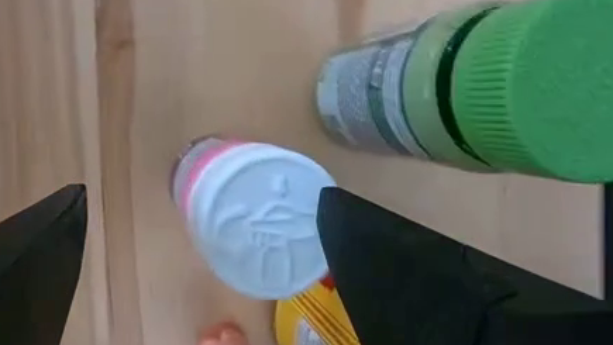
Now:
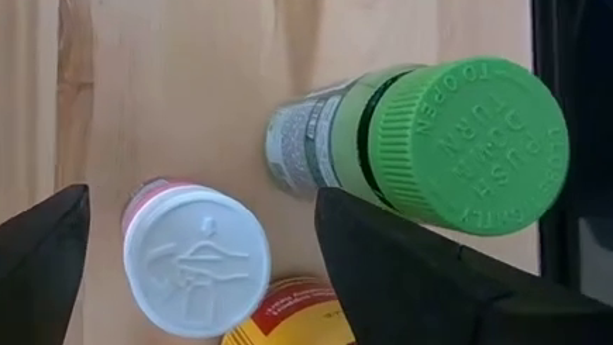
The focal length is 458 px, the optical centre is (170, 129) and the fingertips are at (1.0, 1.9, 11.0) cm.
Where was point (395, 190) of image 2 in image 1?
[485, 139]
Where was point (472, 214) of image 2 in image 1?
[575, 160]
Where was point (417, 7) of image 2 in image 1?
out of view
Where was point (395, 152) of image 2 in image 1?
[488, 98]
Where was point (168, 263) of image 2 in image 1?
[240, 225]
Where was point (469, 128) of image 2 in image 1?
[574, 67]
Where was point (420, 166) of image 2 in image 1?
[519, 112]
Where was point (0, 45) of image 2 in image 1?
[34, 7]
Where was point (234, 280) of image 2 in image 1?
[309, 239]
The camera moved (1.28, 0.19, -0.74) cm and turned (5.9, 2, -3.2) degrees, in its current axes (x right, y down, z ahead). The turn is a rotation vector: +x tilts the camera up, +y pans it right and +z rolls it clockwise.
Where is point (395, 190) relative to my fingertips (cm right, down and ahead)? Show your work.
In image 1: (485, 139)
Lens distortion: small
With the camera's turn undone = (485, 139) rotated by (-5.9, -2, 3.2) degrees = (462, 203)
Shift in x = 462 - 395 = 67 px
Pixels from centre = 462 - 170 = 292 px
Depth = (focal length · move right - pixels from centre · move ahead) / shift = (458 · 1.28 - 292 · (-0.74)) / 67 = (586.24 - (-216.08)) / 67 = 802.32 / 67 = 12.0 cm
Right of the camera = (x - centre x) · depth / focal length = (395 - 170) · 12.0 / 458 = 5.9 cm
Down from the camera = (y - centre y) · depth / focal length = (190 - 129) · 12.0 / 458 = 1.6 cm
From the fingertips = (right, down, depth) - fingertips = (5.9, 1.6, 12.0) - (1.0, 1.9, 11.0) = (4.9, -0.3, 1.0) cm
Between the fingers? maybe
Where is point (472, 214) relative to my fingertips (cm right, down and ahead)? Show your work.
In image 1: (575, 160)
Lens distortion: small
With the camera's turn undone = (575, 160) rotated by (-5.9, -2, 3.2) degrees = (549, 228)
Shift in x = 549 - 472 = 77 px
Pixels from centre = 549 - 170 = 379 px
Depth = (focal length · move right - pixels from centre · move ahead) / shift = (458 · 1.28 - 379 · (-0.74)) / 77 = (586.24 - (-280.46)) / 77 = 866.7 / 77 = 11.3 cm
Right of the camera = (x - centre x) · depth / focal length = (472 - 170) · 11.3 / 458 = 7.5 cm
Down from the camera = (y - centre y) · depth / focal length = (214 - 129) · 11.3 / 458 = 2.1 cm
From the fingertips = (right, down, depth) - fingertips = (7.5, 2.1, 11.3) - (1.0, 1.9, 11.0) = (6.5, 0.2, 0.3) cm
Between the fingers? no
